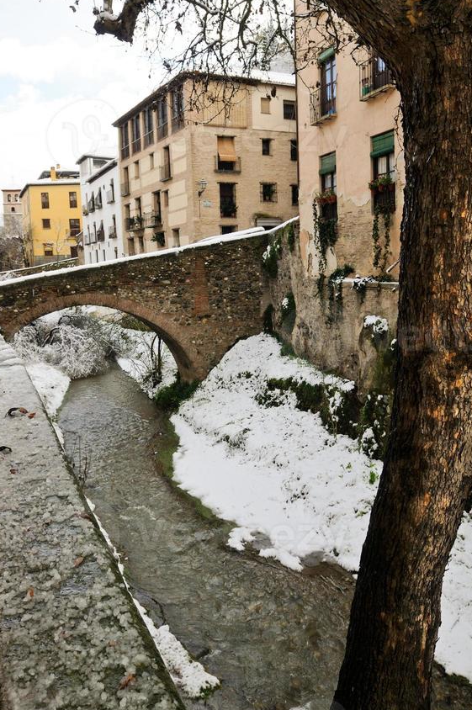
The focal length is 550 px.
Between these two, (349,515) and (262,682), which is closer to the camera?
(262,682)

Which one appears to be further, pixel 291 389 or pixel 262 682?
pixel 291 389

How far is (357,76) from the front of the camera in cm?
1166

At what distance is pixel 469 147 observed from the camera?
2.20m

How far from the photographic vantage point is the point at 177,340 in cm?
1620

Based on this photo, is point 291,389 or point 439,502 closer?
point 439,502

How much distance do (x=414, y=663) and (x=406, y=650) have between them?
78mm

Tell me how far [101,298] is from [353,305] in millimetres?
6975

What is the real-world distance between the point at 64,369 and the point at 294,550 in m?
14.1

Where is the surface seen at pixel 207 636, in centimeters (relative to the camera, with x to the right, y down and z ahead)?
(-36, 358, 701)

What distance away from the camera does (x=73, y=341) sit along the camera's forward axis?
69.9 ft

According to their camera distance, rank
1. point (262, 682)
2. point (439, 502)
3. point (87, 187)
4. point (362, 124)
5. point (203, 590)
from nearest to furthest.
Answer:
point (439, 502)
point (262, 682)
point (203, 590)
point (362, 124)
point (87, 187)

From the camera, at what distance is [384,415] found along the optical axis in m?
9.90

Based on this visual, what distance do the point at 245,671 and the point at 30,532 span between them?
576 cm

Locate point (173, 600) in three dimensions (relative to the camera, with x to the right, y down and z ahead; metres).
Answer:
(-0.88, 3.45, 7.74)

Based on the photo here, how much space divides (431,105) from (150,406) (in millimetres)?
15360

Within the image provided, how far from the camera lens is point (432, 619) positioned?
2.67 m

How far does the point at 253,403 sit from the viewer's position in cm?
1415

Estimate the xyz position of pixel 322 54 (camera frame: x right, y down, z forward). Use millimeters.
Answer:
(2065, -7170, 12911)

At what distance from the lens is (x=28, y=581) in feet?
4.78

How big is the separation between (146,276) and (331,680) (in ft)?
37.7

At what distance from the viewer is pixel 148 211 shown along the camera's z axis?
2752cm

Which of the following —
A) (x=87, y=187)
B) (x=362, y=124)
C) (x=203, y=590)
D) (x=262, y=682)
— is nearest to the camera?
(x=262, y=682)
